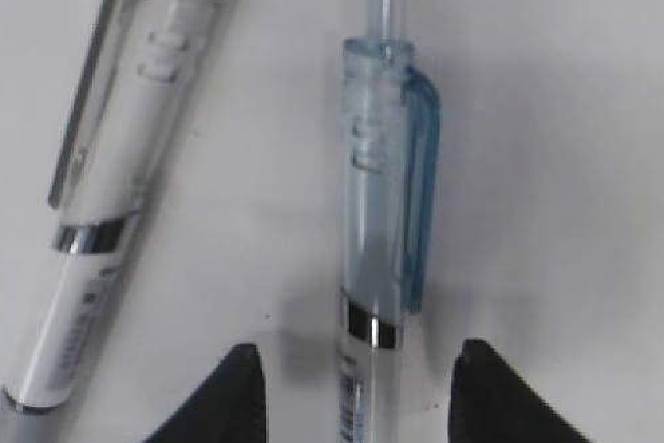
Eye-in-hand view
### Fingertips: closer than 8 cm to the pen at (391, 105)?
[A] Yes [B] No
A

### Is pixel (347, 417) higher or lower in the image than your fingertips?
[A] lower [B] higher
A

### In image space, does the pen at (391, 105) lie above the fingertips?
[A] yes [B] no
A

